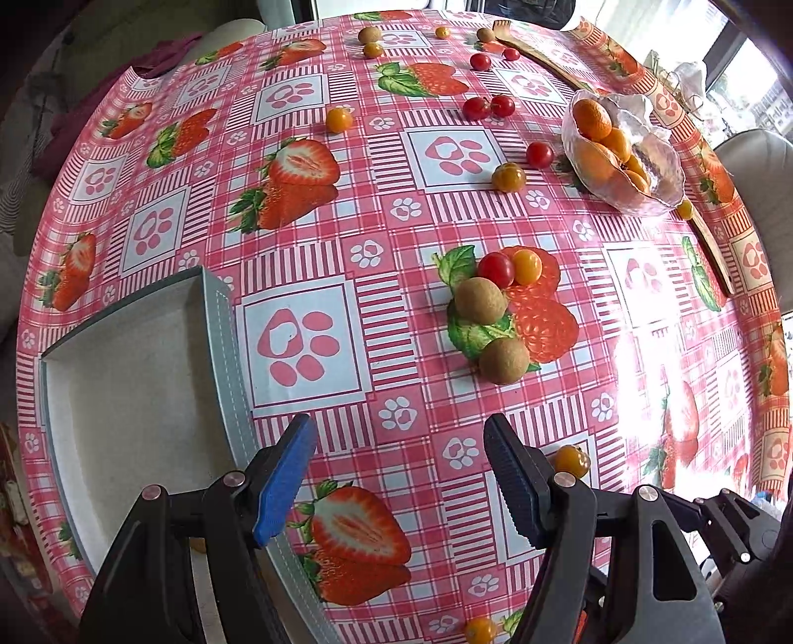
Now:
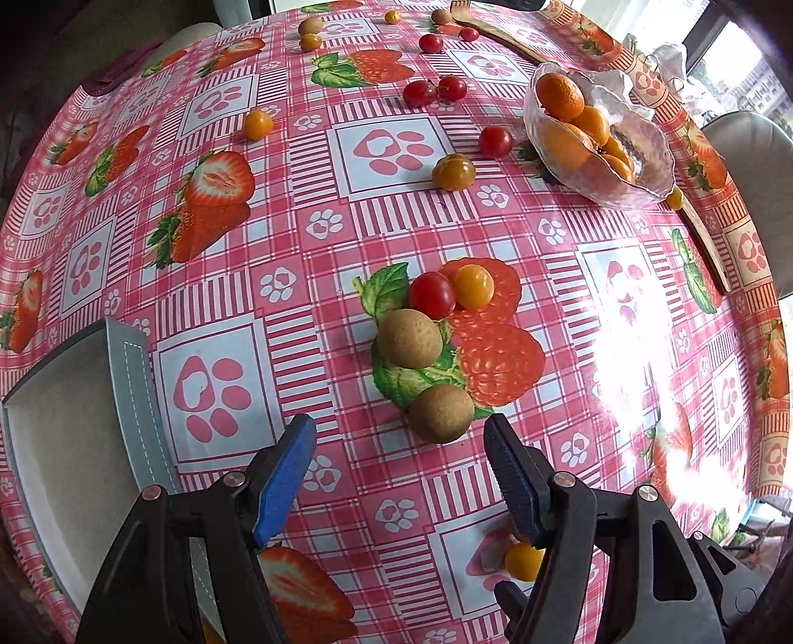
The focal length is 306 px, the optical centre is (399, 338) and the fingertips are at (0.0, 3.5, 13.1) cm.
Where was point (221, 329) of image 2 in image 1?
[313, 286]
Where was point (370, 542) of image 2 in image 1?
[435, 479]
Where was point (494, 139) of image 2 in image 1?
[539, 153]
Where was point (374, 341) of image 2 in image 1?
[450, 303]
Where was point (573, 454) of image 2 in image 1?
[601, 410]
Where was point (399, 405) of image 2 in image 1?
[468, 356]
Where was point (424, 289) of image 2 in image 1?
[491, 265]
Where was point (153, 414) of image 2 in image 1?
[236, 360]
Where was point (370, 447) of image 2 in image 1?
[443, 390]
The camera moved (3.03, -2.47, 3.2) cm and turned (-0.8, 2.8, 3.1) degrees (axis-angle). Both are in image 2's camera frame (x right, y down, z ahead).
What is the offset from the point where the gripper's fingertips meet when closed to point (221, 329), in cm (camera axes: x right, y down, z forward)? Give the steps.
Same point in image 1: (313, 286)
Lens distortion: too large to triangulate
Estimated depth ≈ 13.8 cm
Right of the camera ≈ -9.1 cm
Down from the camera ≈ -0.5 cm
Offset = (right, down, depth) - fingertips = (-9.1, -0.5, 13.8) - (0.0, 3.5, 13.1) = (-9.1, -4.0, 0.7) cm
If I closed now, would that point be between the fingertips? no
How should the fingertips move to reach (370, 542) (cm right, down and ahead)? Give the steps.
Same point in image 1: (435, 479)
Lens distortion: too large to triangulate
Estimated depth ≈ 12.3 cm
Right of the camera ≈ -1.4 cm
Down from the camera ≈ 9.8 cm
Offset = (right, down, depth) - fingertips = (-1.4, 9.8, 12.3) - (0.0, 3.5, 13.1) = (-1.4, 6.3, -0.8) cm
If I closed now, would that point be between the fingertips? no
